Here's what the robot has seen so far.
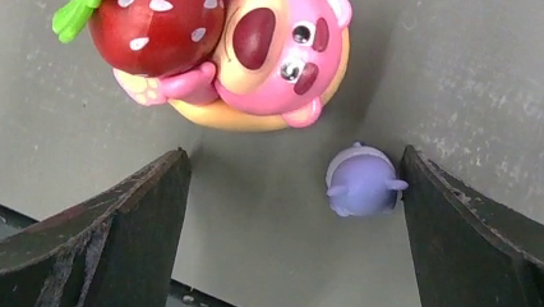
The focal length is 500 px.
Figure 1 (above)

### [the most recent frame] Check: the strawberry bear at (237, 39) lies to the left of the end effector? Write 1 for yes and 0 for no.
1

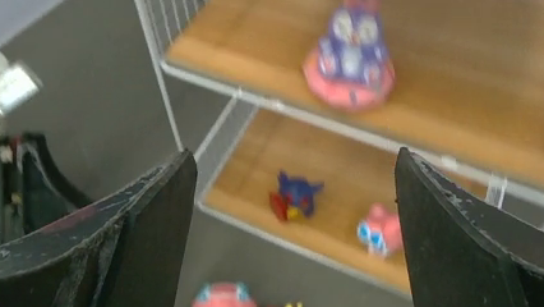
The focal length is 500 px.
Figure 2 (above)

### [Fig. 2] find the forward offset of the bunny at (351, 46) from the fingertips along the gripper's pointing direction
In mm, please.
159 mm

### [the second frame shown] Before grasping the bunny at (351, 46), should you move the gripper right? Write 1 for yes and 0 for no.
1

